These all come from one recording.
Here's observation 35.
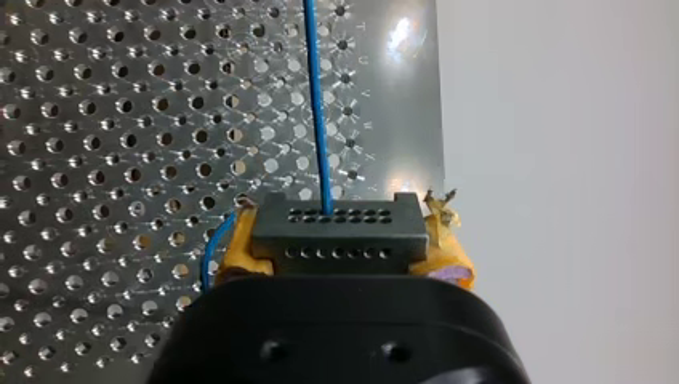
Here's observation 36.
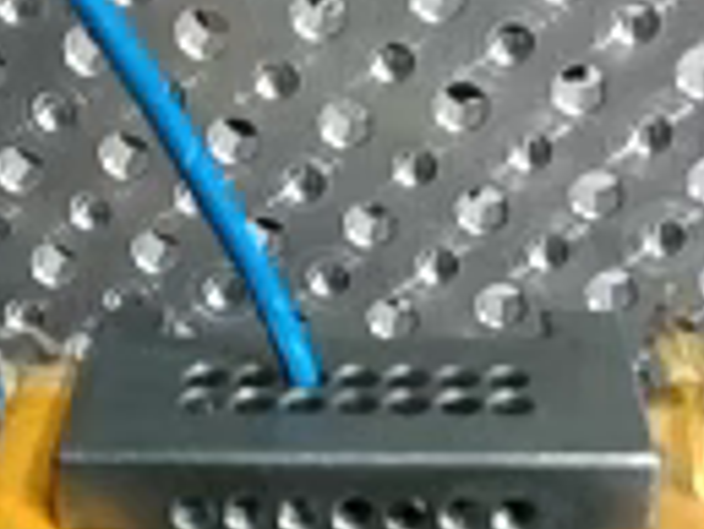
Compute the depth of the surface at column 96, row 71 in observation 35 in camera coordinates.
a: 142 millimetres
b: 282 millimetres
b
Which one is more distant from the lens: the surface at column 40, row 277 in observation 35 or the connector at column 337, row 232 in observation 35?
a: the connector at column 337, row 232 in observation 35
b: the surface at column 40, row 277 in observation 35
b
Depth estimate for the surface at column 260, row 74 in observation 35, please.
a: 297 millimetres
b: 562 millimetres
a
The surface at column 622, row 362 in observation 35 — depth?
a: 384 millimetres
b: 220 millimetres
a
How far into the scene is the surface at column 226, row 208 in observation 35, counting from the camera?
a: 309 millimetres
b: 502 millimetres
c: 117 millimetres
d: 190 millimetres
a
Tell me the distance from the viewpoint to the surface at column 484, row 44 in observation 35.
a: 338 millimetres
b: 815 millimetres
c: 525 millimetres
a
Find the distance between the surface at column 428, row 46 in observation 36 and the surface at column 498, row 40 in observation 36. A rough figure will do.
12 millimetres
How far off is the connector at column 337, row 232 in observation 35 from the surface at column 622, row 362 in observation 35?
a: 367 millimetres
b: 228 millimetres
a
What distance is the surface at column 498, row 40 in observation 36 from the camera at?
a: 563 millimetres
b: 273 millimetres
b
